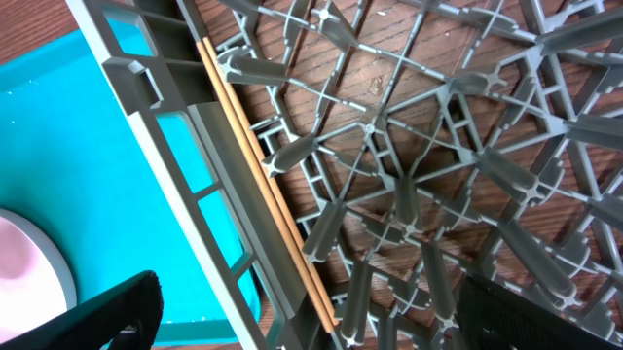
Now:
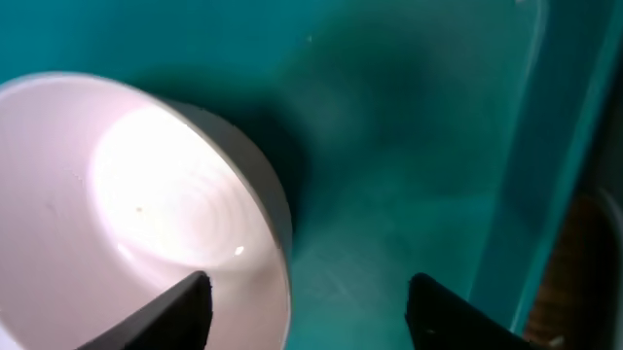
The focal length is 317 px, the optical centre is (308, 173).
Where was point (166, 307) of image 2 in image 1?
on the gripper
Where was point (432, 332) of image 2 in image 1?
on the gripper
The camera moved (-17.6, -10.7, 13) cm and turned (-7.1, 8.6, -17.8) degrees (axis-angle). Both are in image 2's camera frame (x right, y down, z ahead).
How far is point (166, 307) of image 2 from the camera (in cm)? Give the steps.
Match in image 1: it moves with the camera, so can't triangulate
Estimated depth ≈ 6.8 cm
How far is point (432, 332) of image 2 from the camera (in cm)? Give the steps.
Match in image 1: it moves with the camera, so can't triangulate
Estimated depth ≈ 7.7 cm
